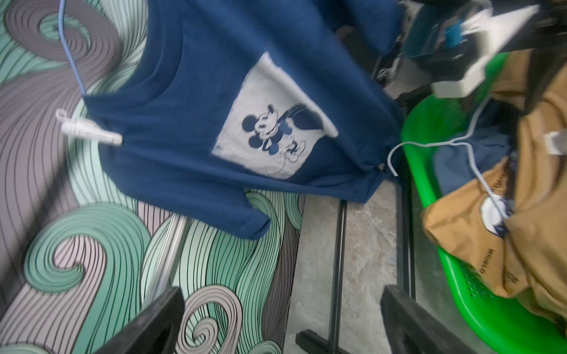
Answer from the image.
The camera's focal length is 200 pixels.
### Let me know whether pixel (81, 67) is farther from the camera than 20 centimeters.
yes

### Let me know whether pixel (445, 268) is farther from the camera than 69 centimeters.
no

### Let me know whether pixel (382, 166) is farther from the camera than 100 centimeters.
no

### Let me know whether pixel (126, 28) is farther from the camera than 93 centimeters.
no

